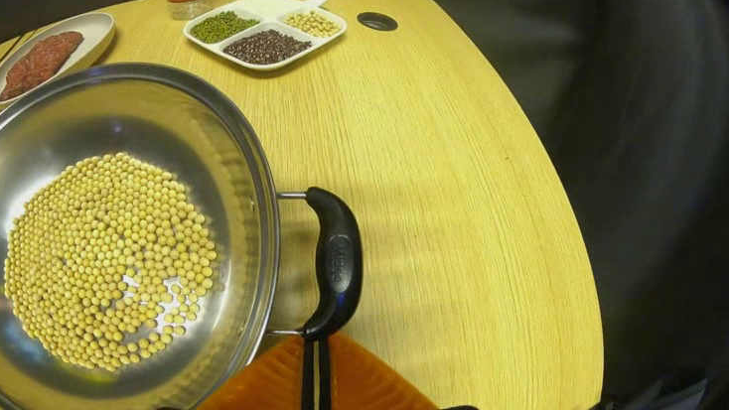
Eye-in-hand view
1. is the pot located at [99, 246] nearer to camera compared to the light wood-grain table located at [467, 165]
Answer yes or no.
yes
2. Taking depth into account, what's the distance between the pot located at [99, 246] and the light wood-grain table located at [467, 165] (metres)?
0.285 m
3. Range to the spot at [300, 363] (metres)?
0.104 m
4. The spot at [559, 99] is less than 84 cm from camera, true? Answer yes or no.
yes
